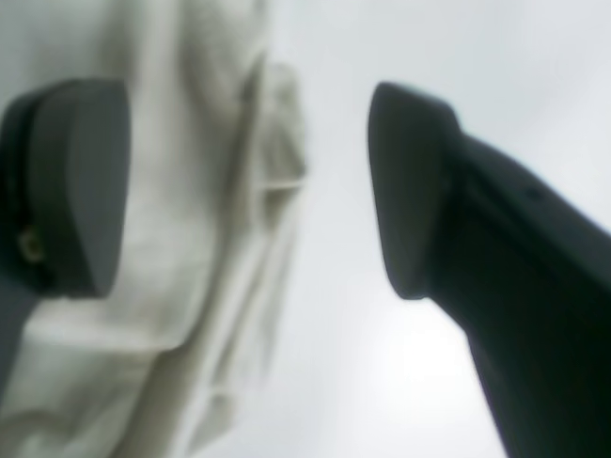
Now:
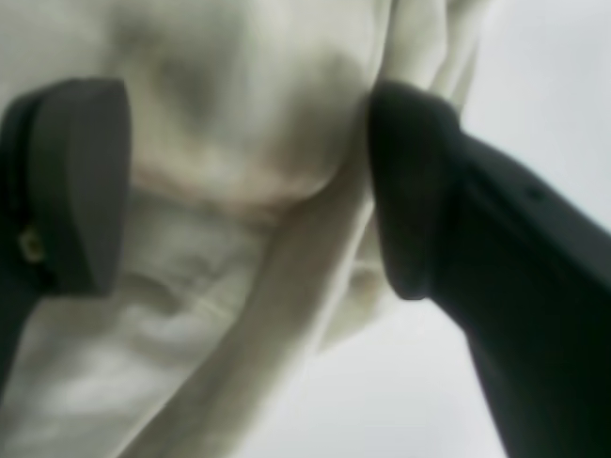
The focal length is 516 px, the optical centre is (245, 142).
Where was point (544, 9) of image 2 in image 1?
[357, 177]
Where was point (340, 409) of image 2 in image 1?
out of view
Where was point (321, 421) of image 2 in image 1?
out of view
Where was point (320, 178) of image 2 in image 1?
[177, 338]
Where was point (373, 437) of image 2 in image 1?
out of view
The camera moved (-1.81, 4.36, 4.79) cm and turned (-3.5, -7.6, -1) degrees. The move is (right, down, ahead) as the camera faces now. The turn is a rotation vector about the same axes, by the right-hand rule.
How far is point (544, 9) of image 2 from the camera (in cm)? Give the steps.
Same point in image 1: (357, 177)
Lens distortion: small
Without the rotation = (357, 177) rotated by (3.5, 7.6, 1) degrees = (430, 149)
Parallax in y = 149 - 9 = 140 px
Pixels from centre = 149 - 142 = 7 px
Depth = (focal length * move down - pixels from centre * move ahead) / parallax = (516 * 4.36 - 7 * 4.79) / 140 = (2249.76 - 33.53) / 140 = 2216.23 / 140 = 15.8 cm
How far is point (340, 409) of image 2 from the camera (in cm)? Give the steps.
Same point in image 1: out of view, so can't triangulate
Depth ≈ 17.0 cm
